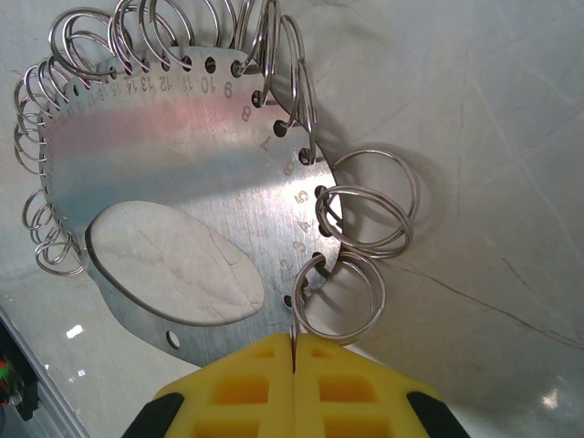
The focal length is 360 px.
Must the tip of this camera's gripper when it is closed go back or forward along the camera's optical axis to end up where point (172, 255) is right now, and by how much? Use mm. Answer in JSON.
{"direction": "forward", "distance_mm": 46}

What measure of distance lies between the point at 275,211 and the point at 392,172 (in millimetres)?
34

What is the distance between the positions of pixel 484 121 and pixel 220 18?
0.07 m

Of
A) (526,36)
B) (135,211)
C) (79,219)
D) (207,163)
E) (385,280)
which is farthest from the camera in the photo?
(79,219)

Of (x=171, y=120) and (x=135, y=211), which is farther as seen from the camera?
(x=135, y=211)

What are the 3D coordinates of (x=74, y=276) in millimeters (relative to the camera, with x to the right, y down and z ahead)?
(-122, 33, 204)

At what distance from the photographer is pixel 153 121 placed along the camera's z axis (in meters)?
0.12

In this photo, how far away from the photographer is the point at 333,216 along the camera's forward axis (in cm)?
8.9

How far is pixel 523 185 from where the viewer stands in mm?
66

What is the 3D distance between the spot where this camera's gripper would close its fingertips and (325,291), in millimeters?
19

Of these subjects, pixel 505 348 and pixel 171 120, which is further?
pixel 171 120

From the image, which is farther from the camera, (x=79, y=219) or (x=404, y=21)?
(x=79, y=219)

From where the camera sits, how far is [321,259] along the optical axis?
0.308 ft

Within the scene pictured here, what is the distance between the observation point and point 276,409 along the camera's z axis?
6.0 cm

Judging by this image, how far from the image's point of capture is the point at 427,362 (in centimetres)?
8.7

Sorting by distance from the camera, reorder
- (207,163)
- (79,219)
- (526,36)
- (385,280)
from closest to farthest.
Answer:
(526,36) < (385,280) < (207,163) < (79,219)

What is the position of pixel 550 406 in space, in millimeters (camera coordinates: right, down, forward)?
(54, 38, 73)

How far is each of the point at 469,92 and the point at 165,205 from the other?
0.10 meters

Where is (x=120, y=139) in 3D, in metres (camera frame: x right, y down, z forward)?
(-0.061, -0.030, 0.131)

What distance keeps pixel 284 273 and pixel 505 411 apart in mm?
62

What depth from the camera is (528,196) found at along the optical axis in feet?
0.22

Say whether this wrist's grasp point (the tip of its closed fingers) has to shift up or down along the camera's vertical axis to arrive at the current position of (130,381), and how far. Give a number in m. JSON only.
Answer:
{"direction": "down", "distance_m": 0.053}

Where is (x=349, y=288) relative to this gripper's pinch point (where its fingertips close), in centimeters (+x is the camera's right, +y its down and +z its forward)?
(1.5, -1.7, 0.2)

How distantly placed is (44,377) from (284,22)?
34.3 centimetres

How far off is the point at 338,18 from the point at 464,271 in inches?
2.43

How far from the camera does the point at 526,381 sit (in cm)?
7.5

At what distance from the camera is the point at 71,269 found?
204 mm
